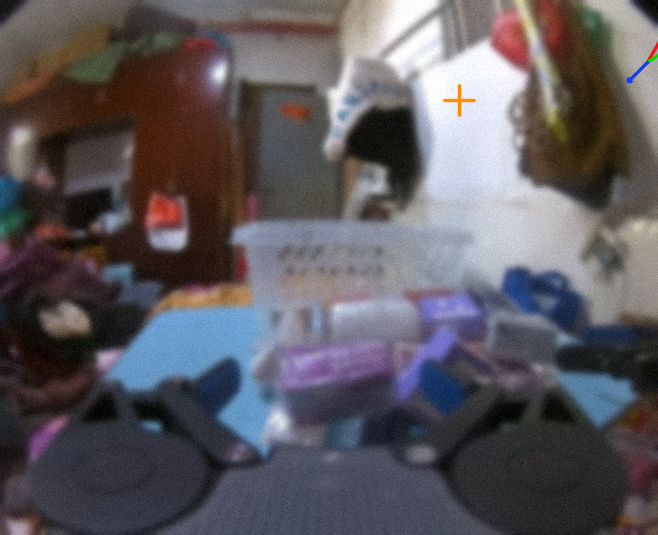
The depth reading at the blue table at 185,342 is 0.34 m.
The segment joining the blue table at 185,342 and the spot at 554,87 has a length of 0.76 m.
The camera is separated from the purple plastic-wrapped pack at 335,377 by 0.15 m.
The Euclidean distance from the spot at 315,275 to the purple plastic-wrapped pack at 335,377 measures 0.18 m.
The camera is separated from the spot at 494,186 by 0.92 m.
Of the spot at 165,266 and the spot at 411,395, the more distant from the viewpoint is the spot at 165,266.
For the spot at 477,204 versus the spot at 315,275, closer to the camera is the spot at 315,275.
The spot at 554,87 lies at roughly 0.37 m from the camera.
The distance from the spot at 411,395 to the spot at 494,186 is 1.02 m.
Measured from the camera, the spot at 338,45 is 2.49 m away.
